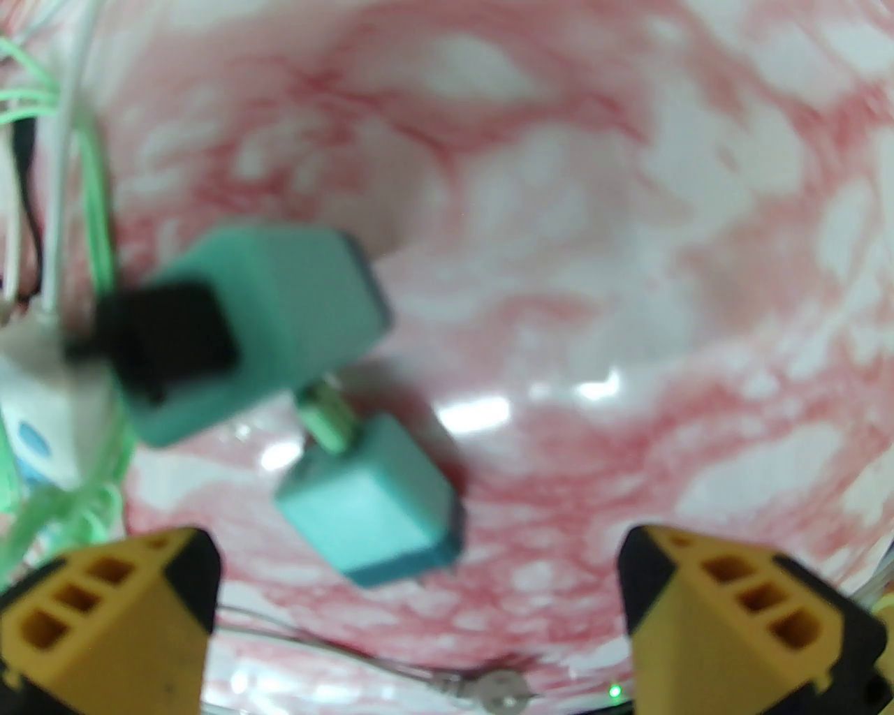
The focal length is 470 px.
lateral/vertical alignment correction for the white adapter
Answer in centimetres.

11.8 left, then 1.3 up

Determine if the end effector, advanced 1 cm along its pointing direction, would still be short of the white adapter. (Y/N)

Y

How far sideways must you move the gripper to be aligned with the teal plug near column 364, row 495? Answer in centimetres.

1.6 left

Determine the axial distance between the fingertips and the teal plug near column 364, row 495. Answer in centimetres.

2.5

